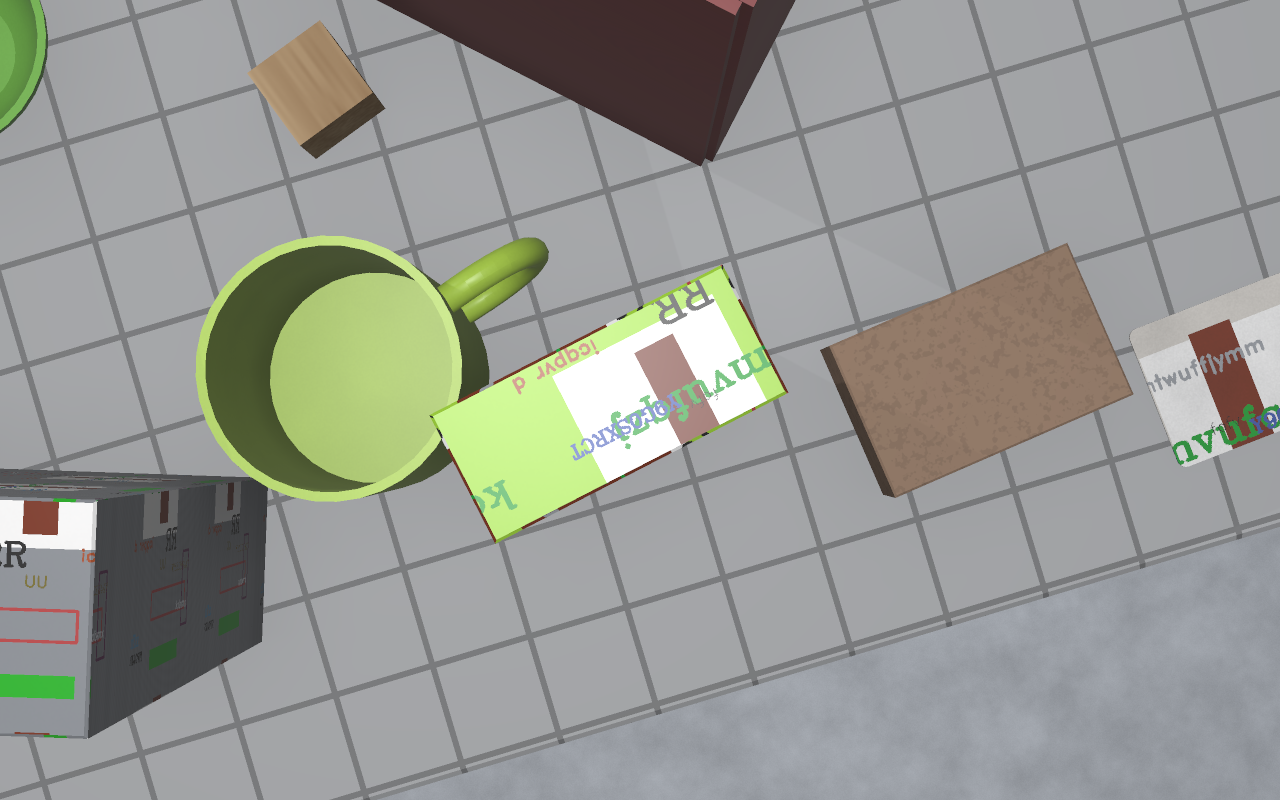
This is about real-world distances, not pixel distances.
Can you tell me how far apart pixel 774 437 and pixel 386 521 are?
0.146 metres

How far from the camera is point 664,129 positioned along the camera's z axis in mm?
626

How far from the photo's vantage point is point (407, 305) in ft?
2.166

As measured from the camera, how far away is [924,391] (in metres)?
0.629

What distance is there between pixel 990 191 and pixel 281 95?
25.8cm

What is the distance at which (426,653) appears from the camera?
0.662 metres

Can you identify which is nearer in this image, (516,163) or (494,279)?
(494,279)

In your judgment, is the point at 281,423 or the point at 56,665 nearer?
the point at 56,665

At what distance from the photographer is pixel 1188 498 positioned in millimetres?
663

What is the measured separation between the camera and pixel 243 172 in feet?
2.182

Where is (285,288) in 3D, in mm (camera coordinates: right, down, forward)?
(-121, -38, 618)

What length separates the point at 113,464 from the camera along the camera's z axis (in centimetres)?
66.3

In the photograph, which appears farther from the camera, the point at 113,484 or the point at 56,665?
the point at 113,484

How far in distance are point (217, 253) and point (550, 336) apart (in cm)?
12.6

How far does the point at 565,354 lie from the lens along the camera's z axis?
0.471 m

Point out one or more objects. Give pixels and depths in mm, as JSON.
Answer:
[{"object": "box", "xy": [976, 372], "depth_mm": 630}, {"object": "block", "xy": [316, 90], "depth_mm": 634}]

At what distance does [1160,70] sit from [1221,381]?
117 mm

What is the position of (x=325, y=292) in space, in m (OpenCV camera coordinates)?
(-0.115, -0.039, 0.660)
